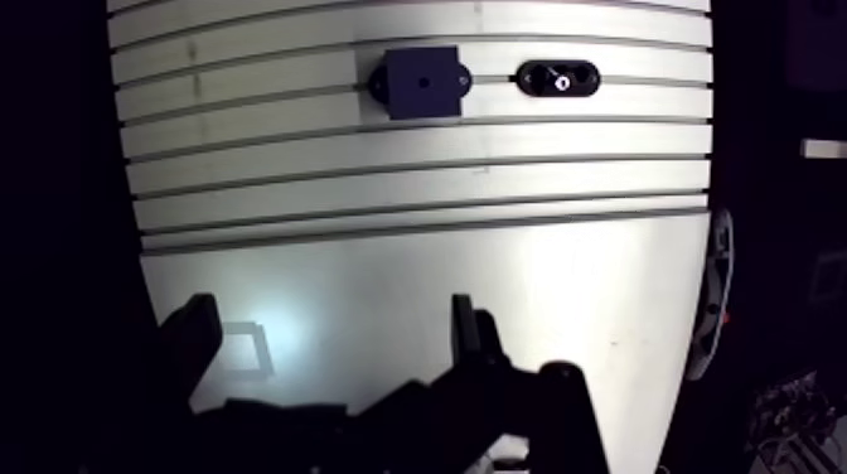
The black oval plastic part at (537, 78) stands 5.2 centimeters high.
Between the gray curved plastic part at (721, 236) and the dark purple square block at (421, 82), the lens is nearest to the dark purple square block.
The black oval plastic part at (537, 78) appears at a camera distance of 52.5 centimeters.
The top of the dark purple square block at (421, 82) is 7.1 centimeters above the table.
